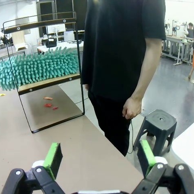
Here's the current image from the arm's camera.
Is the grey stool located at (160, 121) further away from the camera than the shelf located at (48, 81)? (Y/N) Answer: Y
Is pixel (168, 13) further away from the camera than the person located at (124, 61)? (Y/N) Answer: Y
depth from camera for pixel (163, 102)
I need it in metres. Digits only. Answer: 2.105
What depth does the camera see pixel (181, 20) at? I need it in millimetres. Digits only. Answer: 4171
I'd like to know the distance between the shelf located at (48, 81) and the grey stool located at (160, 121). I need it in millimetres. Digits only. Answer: 1007
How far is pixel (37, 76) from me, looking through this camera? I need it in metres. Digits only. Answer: 0.431
